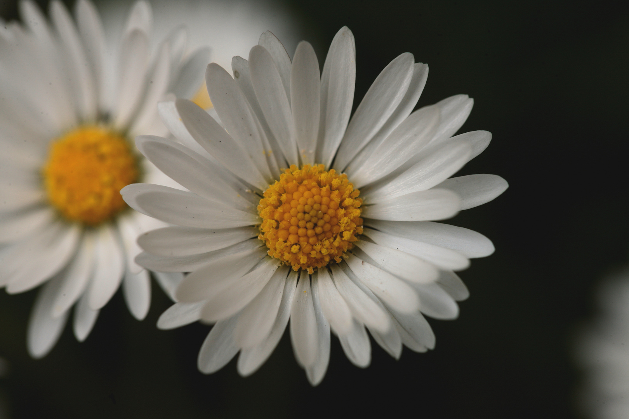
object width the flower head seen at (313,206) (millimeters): 23
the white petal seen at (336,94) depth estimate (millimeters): 41
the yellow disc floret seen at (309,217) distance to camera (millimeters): 42
